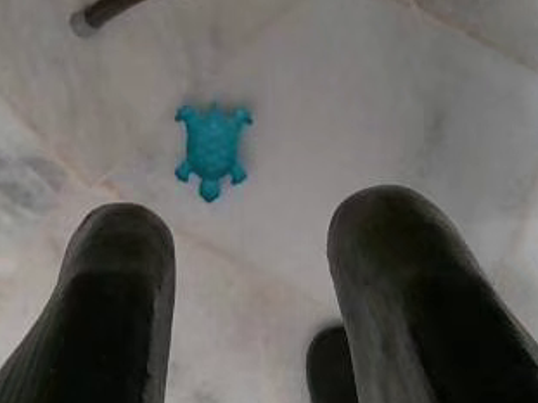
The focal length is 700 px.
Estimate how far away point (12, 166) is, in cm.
69.2
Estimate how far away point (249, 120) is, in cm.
66.6
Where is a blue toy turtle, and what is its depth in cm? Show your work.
Location: (213, 149)
Edges: (213, 102), (213, 201)
Apparent size = 201 - 102 = 99 px
Physical size ≈ 9.4 cm
Depth = focal length * physical size / apparent size = 700 * 9.4 / 99 = 66.5 cm
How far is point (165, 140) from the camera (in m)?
0.677
